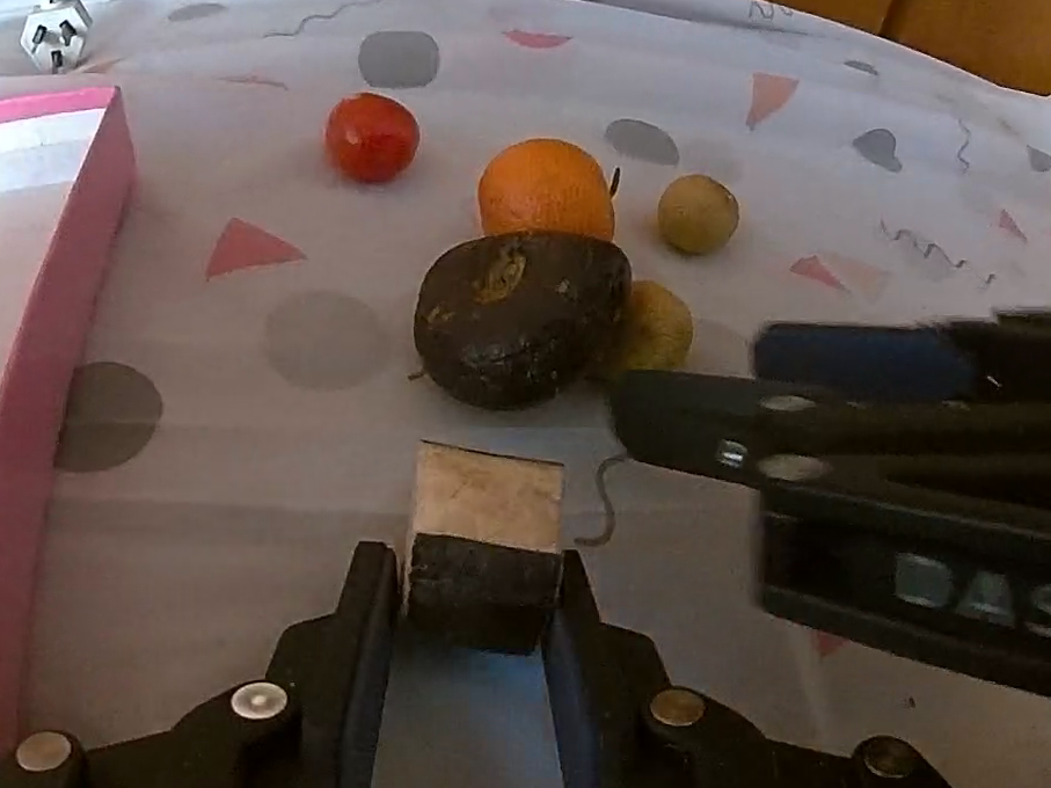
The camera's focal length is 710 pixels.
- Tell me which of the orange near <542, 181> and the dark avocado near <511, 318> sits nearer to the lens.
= dark avocado
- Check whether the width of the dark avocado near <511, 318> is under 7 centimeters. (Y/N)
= Y
